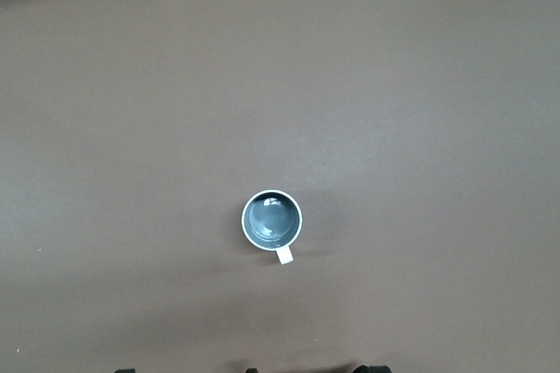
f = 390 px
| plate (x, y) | not in view |
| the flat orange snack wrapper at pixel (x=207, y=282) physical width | no flat orange snack wrapper in this image |
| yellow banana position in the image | not in view |
